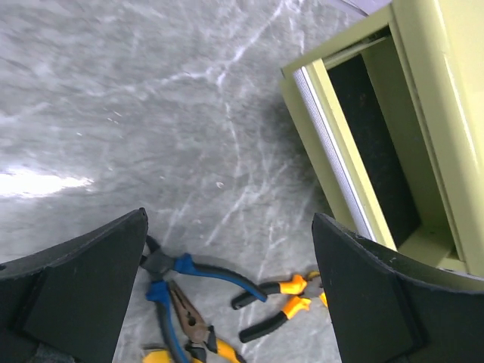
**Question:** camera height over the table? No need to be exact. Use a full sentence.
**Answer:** The camera is 295 mm above the table.

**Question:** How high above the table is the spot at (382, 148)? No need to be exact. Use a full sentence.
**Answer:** The spot at (382, 148) is 85 mm above the table.

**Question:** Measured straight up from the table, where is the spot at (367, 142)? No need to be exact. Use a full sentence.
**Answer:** The spot at (367, 142) is 82 mm above the table.

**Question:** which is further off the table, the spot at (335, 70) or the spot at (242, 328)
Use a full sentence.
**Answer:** Of the spot at (335, 70) and the spot at (242, 328), the spot at (335, 70) is higher.

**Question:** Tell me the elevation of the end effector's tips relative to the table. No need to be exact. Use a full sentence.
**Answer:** To bring its tips level with the table, the hand must descend 163 mm.

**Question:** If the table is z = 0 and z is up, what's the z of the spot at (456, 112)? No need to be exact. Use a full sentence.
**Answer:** Relative to the table, the height of the spot at (456, 112) is 176 mm.

